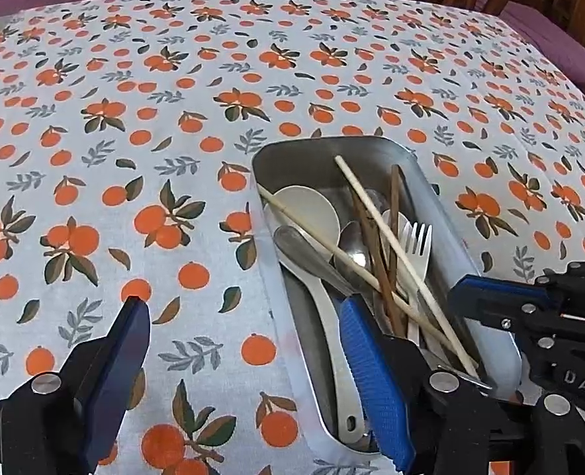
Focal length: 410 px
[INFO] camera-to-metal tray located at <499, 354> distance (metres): 0.217
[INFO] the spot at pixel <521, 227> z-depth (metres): 0.340
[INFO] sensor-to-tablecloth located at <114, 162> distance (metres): 0.325
